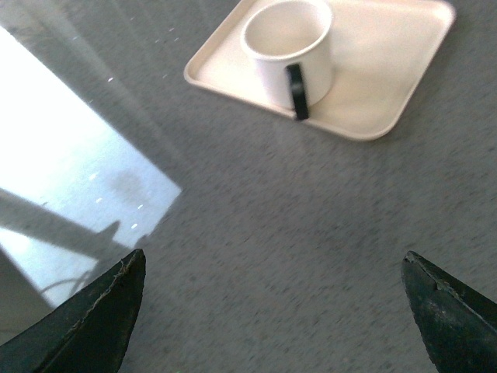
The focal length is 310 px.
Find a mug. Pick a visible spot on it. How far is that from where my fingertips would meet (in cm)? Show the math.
Where the fingertips would meet: pixel (273, 259), depth ≈ 10.0 cm
Mug: pixel (285, 38), depth ≈ 34.4 cm
Ahead = object depth − fingertip depth = 34.4 − 10.0 = 24.4 cm
Right of the fingertips ≈ 3.3 cm
Down from the fingertips ≈ -19.2 cm
Distance = √(ahead² + right² + down²) = √(24.4² + 3.3² + (-19.2)²) = 31.2 cm
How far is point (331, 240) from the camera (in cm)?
29.4
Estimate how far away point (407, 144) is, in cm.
31.9
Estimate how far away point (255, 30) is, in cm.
34.2
